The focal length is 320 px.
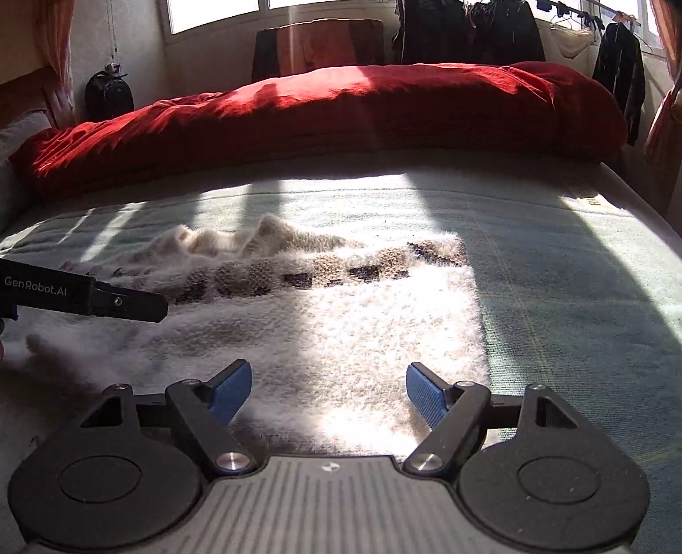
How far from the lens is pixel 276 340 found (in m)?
0.192

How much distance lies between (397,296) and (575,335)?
0.151 m

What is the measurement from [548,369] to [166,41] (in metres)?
2.806

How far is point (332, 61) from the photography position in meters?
1.324

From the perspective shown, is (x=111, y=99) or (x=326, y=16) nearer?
(x=111, y=99)

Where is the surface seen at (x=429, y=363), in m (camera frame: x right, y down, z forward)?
(0.048, 0.046, 0.168)

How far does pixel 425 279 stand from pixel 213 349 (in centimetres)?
14.8

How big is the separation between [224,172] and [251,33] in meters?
1.904

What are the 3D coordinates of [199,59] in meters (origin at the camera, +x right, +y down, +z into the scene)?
(-0.997, -1.588, 1.820)

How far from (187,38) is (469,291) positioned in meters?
2.614

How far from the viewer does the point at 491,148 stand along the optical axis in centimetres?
55.5

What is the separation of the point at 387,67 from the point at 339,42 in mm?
825

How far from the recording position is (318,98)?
0.534 metres

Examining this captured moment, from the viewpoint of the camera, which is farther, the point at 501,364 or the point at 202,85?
the point at 202,85

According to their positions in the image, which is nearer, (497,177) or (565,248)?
(565,248)

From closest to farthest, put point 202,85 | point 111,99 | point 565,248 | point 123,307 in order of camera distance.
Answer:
1. point 123,307
2. point 565,248
3. point 111,99
4. point 202,85

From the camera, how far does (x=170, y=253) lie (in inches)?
12.46

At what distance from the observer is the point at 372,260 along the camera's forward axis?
9.52 inches

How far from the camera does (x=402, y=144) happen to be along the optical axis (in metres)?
0.560

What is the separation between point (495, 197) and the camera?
1.296 ft

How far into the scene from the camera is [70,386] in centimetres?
16.1

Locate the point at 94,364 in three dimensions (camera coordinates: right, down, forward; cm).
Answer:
(-17.0, 5.9, 17.4)

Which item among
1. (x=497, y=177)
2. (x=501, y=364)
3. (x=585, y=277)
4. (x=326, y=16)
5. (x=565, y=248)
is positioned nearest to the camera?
(x=501, y=364)
